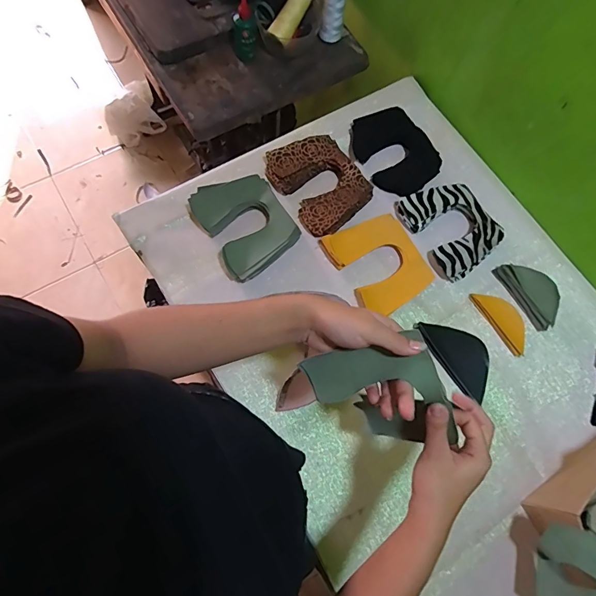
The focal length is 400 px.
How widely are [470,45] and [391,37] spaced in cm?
19.8

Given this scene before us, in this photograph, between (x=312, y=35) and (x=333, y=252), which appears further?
(x=312, y=35)

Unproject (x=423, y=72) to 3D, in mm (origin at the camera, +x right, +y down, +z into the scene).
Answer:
(242, -434, 780)

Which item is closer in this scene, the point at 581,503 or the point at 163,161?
the point at 581,503

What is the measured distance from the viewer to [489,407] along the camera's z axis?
0.604 metres

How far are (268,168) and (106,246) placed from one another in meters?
1.014

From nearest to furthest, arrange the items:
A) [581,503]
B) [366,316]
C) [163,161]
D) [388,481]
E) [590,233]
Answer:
[366,316]
[581,503]
[388,481]
[590,233]
[163,161]

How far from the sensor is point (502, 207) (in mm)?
745

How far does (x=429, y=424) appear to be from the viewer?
370 millimetres

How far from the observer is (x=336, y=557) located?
1.712ft

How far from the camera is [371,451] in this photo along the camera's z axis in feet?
1.893

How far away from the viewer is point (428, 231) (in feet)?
2.265

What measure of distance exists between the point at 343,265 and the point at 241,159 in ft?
0.856

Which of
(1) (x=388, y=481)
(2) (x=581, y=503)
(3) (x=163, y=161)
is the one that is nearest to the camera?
(2) (x=581, y=503)

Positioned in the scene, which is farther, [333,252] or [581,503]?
[333,252]

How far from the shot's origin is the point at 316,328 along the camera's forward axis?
1.226 feet

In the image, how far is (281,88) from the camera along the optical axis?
773 mm

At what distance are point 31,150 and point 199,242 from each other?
4.513ft

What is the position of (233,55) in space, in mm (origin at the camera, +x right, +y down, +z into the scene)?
(-125, -469, 782)

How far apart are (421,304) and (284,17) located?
589 millimetres

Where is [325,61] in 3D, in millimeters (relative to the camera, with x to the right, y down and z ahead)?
(54, -473, 808)

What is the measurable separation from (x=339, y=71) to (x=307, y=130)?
17.7cm

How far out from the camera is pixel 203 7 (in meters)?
0.816
